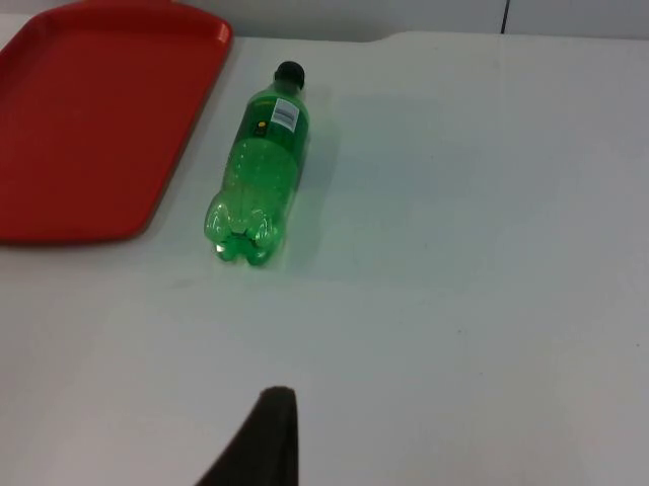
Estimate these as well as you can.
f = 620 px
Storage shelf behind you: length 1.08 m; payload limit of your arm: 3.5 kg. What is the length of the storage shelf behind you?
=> 1.08 m
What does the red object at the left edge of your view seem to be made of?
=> Plastic
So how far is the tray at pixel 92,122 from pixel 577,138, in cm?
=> 48cm
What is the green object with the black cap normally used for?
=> Holding a drink
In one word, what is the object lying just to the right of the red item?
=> Bottle
